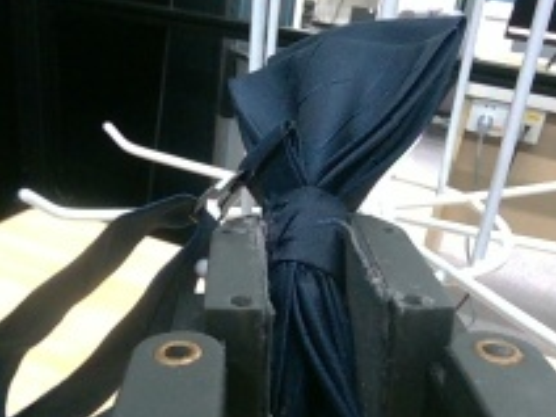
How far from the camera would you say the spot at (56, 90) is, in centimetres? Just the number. 140.1
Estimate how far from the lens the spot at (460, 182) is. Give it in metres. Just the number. 1.491
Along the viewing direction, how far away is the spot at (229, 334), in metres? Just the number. 0.075
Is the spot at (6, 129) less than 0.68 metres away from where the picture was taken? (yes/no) no
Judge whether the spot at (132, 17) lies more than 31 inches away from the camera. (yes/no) yes
